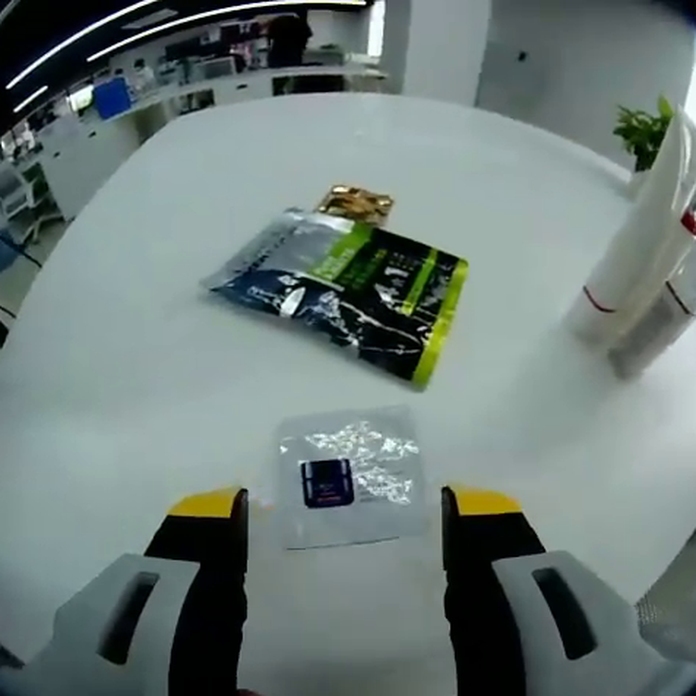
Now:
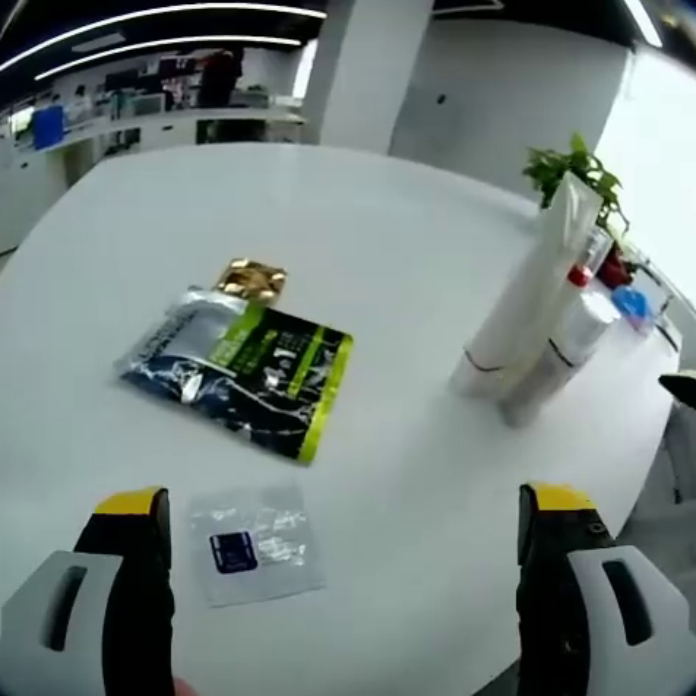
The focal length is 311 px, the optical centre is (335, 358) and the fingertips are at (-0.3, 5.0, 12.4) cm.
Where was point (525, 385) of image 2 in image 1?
[640, 332]
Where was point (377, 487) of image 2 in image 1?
[494, 421]
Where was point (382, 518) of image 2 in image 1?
[497, 457]
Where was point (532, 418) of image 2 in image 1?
[639, 375]
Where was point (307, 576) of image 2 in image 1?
[411, 518]
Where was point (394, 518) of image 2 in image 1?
[509, 458]
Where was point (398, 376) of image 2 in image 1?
[514, 307]
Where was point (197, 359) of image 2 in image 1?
[299, 273]
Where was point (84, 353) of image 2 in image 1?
[170, 273]
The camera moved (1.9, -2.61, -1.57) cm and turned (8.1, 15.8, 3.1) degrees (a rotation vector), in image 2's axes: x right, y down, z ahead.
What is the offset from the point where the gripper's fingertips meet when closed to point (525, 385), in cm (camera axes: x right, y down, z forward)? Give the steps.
Match in image 1: (640, 332)
Lens distortion: too large to triangulate
Depth ≈ 20.2 cm
Right of the camera ≈ 14.4 cm
Down from the camera ≈ 2.0 cm
Offset = (right, down, depth) - fingertips = (14.4, 2.0, 20.2) - (-0.3, 5.0, 12.4) = (14.7, -3.0, 7.8) cm
If I closed now, would that point be between the fingertips? no
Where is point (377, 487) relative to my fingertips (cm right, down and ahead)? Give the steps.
Match in image 1: (494, 421)
Lens distortion: too large to triangulate
Depth ≈ 17.7 cm
Right of the camera ≈ 2.6 cm
Down from the camera ≈ 7.9 cm
Offset = (right, down, depth) - fingertips = (2.6, 7.9, 17.7) - (-0.3, 5.0, 12.4) = (2.9, 2.9, 5.3) cm
If I closed now, would that point be between the fingertips? no
